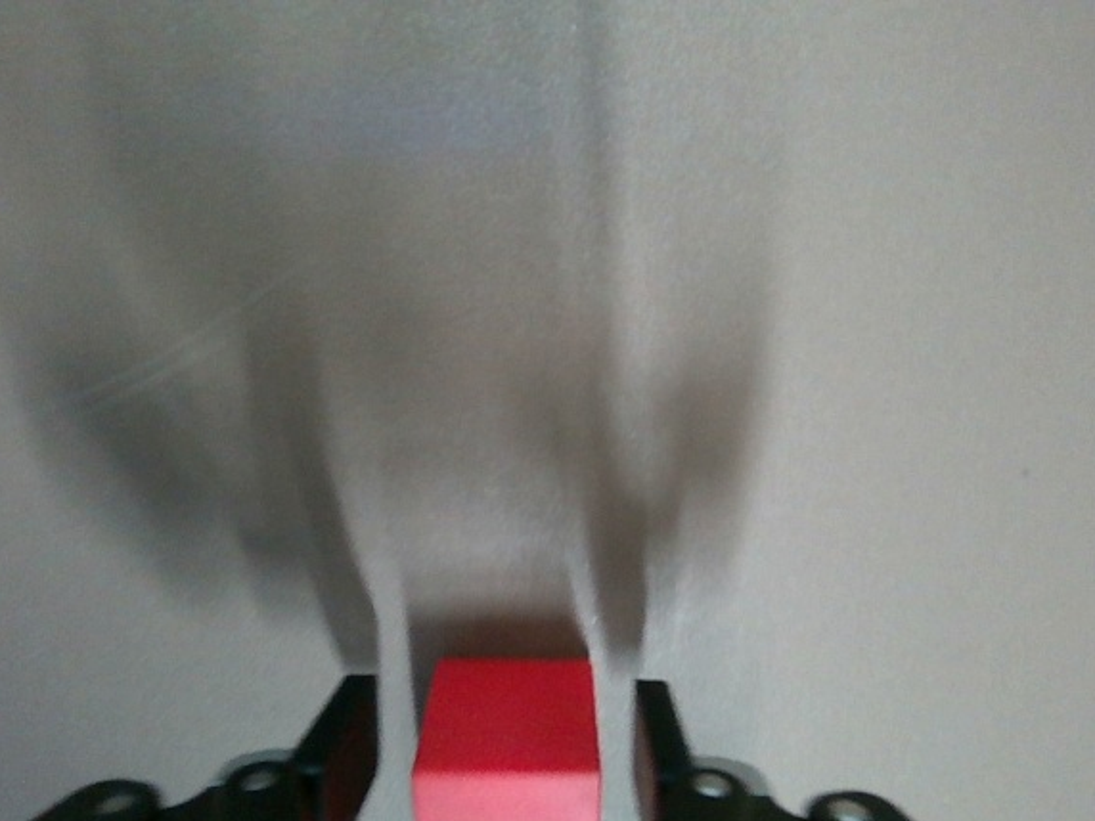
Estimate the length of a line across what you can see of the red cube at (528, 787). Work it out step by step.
True size ≈ 3.2 cm
Opposite edges: (414, 787), (600, 787)
Size in pixels = 600 − 414 = 186 px
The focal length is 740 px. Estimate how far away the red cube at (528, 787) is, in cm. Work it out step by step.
Distance = focal length × true size ÷ size in pixels = 740 × 3.2 ÷ 186 = 12.7 cm
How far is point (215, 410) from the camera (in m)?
0.147
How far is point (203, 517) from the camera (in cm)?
15.5
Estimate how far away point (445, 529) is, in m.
0.157
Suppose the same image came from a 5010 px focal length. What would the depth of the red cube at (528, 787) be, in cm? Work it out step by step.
Distance = focal length × true size ÷ size in pixels = 5010 × 3.2 ÷ 186 = 86.2 cm
